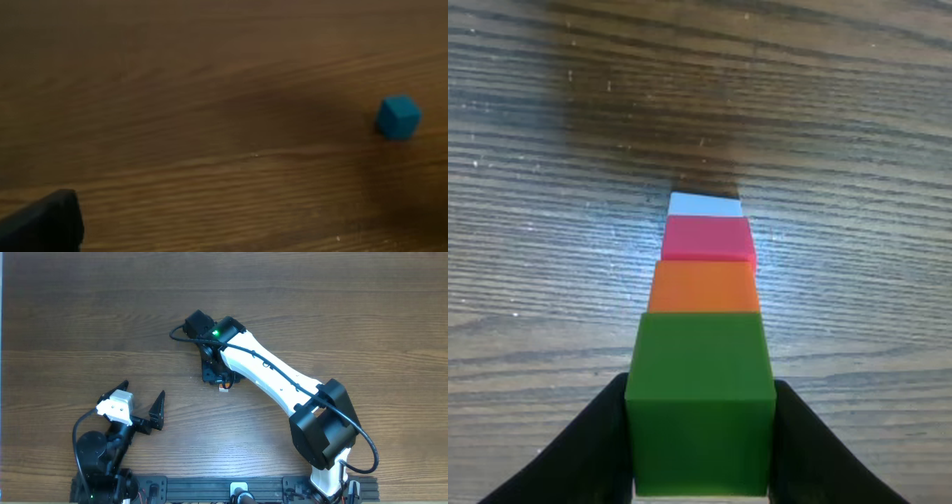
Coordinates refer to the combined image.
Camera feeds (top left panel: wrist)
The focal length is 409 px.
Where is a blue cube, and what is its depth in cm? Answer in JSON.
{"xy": [399, 116], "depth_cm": 35.3}
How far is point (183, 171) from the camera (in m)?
0.309
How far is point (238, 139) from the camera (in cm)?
34.2
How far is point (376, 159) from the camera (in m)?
0.342
